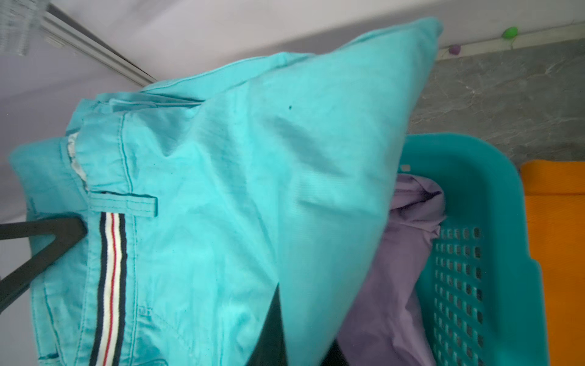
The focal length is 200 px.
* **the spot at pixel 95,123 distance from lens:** 5.6 in
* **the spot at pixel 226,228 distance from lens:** 4.9 in
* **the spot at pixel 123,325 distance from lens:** 6.1 in
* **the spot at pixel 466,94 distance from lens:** 8.6 in
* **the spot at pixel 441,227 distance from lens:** 6.6 in
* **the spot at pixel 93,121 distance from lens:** 5.7 in
